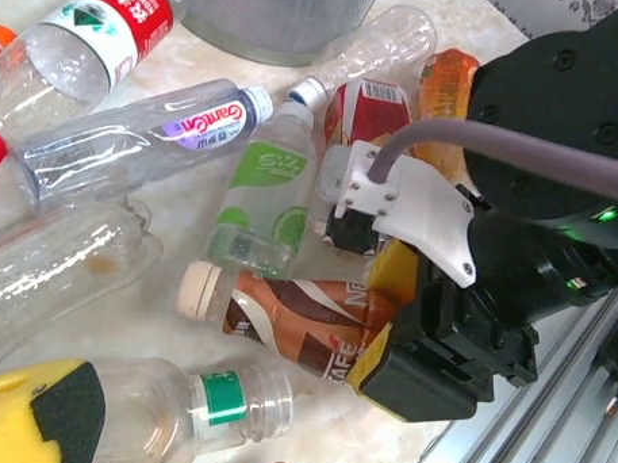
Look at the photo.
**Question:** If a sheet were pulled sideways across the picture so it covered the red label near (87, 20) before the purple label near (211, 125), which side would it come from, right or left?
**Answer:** Left

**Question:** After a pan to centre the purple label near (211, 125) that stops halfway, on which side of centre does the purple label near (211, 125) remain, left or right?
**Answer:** Left

